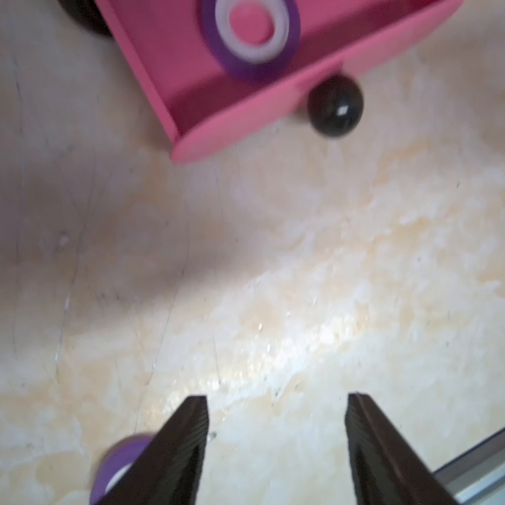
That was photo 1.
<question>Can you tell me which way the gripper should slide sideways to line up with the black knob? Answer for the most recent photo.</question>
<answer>Right</answer>
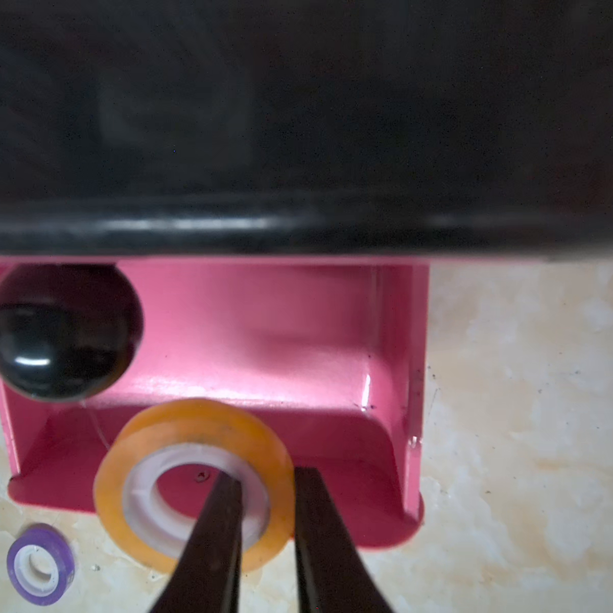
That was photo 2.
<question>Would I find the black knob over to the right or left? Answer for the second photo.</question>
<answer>Left</answer>
